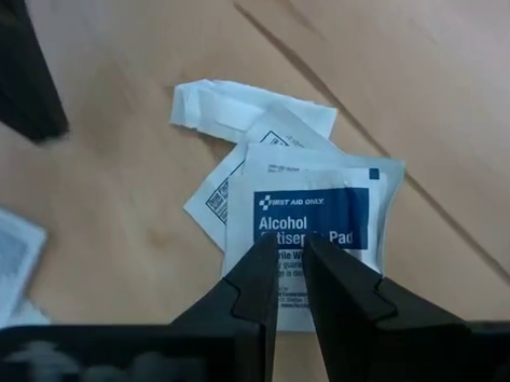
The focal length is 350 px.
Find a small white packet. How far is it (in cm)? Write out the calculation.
Pixel: (290, 204)
Edge pixels: (296, 330), (308, 172)
Size in the image = √((308 - 296)² + (330 - 172)²) = 158 px
Real size ≈ 4.7 cm
Distance from the camera = focal length × real size / size in the image = 350 × 4.7 / 158 = 10.4 cm
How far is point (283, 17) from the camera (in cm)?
12.6
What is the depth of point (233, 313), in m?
0.061
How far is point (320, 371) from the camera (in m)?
0.098
